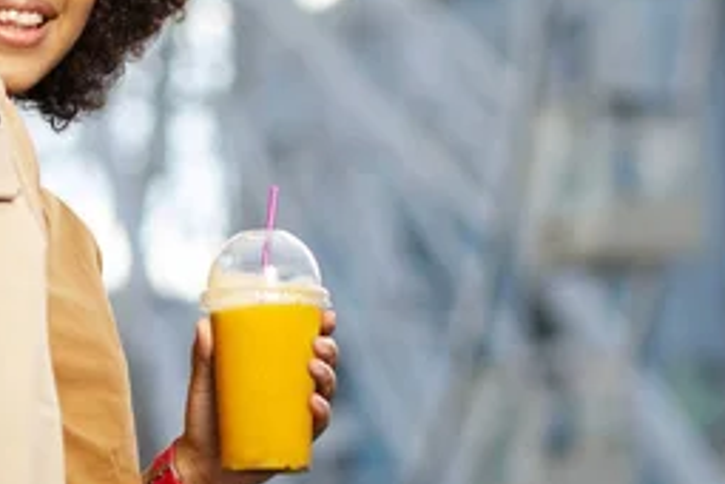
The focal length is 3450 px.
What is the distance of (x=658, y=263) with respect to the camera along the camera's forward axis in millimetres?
15826

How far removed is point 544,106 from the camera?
1596 centimetres

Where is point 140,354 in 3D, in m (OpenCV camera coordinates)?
(-1.15, 0.58, 17.82)

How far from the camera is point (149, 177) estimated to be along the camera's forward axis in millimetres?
17511

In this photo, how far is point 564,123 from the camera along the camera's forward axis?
1588cm

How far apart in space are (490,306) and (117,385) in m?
14.4

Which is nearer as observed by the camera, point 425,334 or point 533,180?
point 533,180

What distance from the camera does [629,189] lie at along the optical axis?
1586 cm

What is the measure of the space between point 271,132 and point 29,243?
27.0 m

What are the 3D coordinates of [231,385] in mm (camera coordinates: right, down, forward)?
(-83, 91, 2184)

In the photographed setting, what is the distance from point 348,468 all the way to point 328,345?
30.3m

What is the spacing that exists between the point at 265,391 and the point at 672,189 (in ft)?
45.3

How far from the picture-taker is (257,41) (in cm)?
1879

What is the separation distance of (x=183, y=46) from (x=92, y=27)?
14940mm

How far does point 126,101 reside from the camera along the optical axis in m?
17.9

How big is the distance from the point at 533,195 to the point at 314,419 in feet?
45.6

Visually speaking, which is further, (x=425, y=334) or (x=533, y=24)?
(x=425, y=334)

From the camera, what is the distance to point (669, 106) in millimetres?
15838

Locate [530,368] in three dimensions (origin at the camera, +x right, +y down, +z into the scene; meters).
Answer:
(0.81, 0.61, 16.60)

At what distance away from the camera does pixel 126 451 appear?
2106 mm
